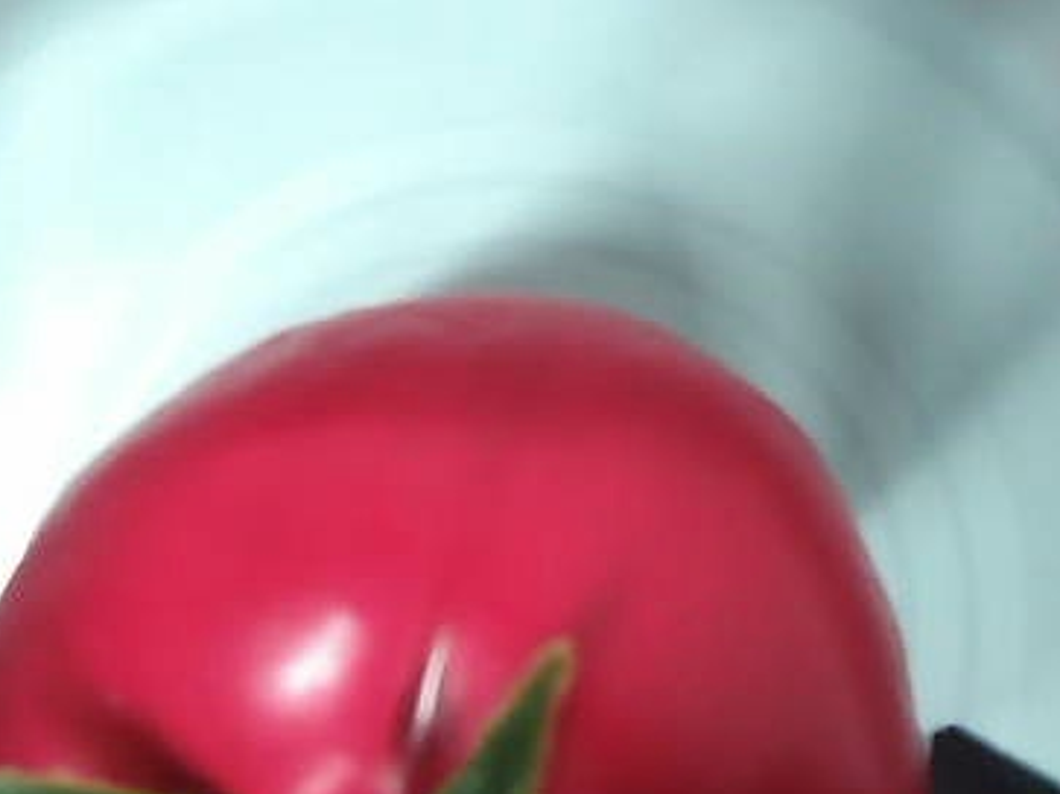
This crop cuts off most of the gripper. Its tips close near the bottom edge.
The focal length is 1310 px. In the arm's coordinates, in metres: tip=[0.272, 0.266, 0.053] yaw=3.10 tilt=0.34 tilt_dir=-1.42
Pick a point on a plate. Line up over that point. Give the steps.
Plate: at (220, 80)
Spot straight below the gripper: (454, 773)
Error right in the image ≈ -0.027 m
Error up in the image ≈ 0.069 m
Image right, in the arm's axes = (cos(yaw), sin(yaw)) = (cos(3.10), sin(3.10)) = (-0.999, 0.042)
Image up, in the arm's axes = (-sin(yaw), cos(yaw)) = (-0.042, -0.999)
Move = error right × image right + error up × image up = -0.027 × (-0.999, 0.042) + 0.069 × (-0.042, -0.999) = (0.024, -0.070) m
Goal = tip + move = (0.272, 0.266) + (0.024, -0.070) = (0.296, 0.196) m
Distance to move = √(0.024² + (-0.070)²) = 0.074 m
Lined up before the move (within 0.02 m)? 0.074 ≥ 0.02, so no
